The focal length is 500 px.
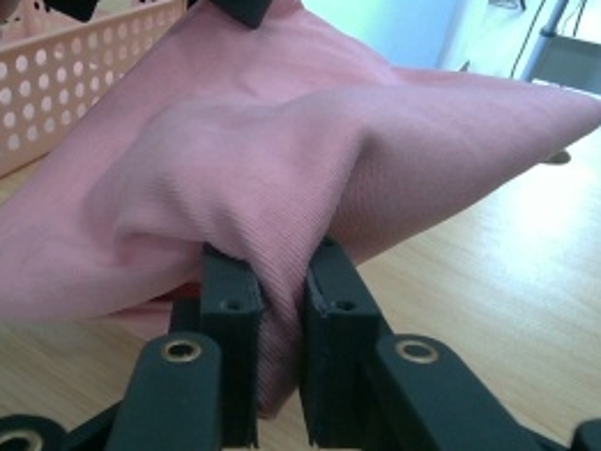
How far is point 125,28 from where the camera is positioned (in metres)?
0.351

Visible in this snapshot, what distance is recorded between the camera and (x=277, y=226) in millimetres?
89

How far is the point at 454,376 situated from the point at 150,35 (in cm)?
37.8

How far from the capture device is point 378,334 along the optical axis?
7.8 cm

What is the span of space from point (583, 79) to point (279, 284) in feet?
6.470

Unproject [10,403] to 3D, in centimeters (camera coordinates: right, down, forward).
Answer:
(-11.7, 7.2, 18.4)

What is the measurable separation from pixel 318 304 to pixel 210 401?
0.083ft

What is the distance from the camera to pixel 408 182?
0.106 metres

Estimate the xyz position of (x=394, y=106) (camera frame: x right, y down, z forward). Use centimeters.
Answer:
(2.0, -2.6, 11.3)

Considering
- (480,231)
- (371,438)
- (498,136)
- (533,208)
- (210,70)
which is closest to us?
(371,438)

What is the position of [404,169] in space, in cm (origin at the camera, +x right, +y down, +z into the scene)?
(2.0, -1.1, 10.4)

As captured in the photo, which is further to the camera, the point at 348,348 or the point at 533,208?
the point at 533,208

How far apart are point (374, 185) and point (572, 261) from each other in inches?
10.70

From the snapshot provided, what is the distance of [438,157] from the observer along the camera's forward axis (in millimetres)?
108

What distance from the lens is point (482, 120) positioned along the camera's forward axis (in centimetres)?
12.8

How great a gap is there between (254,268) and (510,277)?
0.836 feet

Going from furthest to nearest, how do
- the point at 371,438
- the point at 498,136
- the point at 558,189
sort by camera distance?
the point at 558,189 → the point at 498,136 → the point at 371,438

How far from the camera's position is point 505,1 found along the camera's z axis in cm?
380.4

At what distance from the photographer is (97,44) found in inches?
13.08

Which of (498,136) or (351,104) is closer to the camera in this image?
(351,104)

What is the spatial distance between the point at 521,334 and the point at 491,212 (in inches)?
4.39

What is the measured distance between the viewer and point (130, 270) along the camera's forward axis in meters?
0.107

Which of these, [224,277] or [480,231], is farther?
[480,231]
